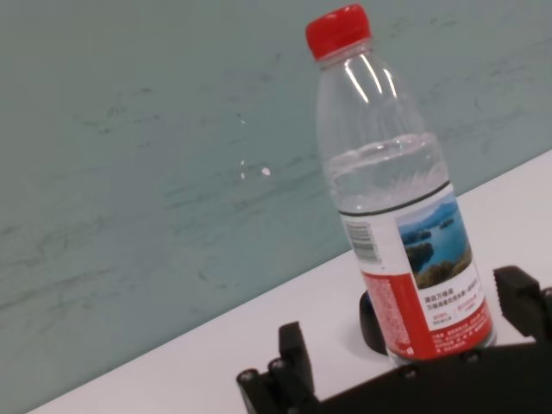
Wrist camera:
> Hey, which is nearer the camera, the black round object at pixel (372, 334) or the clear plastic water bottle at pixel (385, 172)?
the clear plastic water bottle
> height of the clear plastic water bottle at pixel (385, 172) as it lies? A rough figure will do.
approximately 225 mm
